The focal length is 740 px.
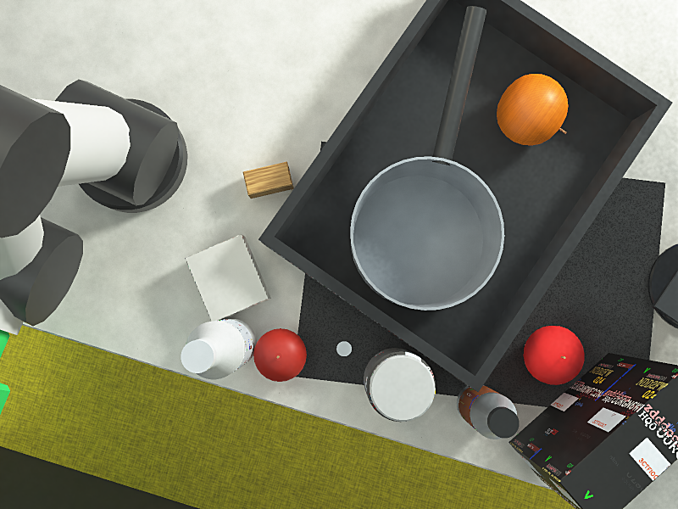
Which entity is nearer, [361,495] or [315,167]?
[315,167]

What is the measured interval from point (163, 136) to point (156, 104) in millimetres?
135

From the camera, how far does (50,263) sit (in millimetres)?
728

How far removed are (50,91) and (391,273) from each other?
0.48m

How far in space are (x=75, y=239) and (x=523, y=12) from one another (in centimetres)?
56.0

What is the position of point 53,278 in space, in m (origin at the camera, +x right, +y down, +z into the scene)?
(-0.289, 0.024, 0.754)

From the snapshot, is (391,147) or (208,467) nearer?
(391,147)

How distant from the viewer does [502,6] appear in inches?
34.26

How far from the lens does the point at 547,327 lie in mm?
870

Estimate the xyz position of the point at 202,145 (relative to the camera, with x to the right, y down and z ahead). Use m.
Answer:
(-0.170, -0.135, 0.925)

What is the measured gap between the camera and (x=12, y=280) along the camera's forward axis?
71.0cm

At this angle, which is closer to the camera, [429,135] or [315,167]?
[315,167]

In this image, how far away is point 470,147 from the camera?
0.92 m

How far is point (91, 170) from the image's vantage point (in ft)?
2.33

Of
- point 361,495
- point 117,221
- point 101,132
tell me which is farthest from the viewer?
point 361,495

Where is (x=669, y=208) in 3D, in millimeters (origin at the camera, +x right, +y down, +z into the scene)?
(411, -57, 924)

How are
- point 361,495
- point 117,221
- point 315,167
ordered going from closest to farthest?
point 315,167
point 117,221
point 361,495

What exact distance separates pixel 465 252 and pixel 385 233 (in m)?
0.10

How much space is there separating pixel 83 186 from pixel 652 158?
0.70m

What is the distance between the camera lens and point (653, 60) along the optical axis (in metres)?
0.94

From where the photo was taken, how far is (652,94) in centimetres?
85.4

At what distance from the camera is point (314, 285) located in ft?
2.99

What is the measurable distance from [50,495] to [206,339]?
0.83 m
